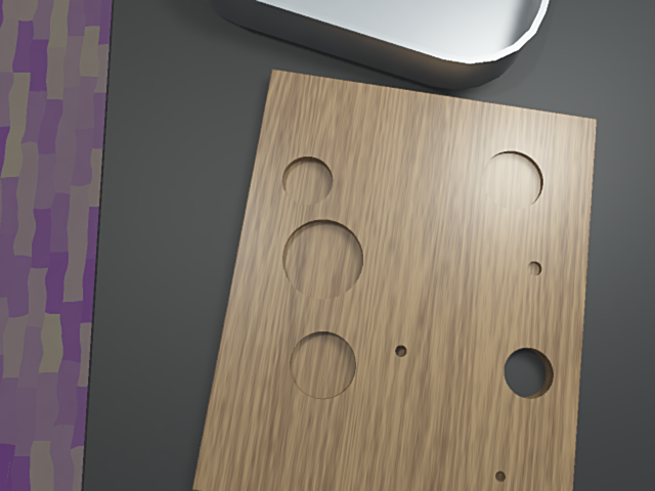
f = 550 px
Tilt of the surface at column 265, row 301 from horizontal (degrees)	0
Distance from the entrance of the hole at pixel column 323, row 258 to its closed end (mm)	6
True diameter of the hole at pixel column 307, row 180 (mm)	26
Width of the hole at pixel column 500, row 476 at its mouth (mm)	5
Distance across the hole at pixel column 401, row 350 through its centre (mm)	6
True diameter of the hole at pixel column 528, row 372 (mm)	25
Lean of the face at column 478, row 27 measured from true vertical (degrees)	90
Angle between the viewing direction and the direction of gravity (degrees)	11
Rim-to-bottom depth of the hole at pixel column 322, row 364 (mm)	6
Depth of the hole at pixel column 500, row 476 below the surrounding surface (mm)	5
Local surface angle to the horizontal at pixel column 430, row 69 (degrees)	90
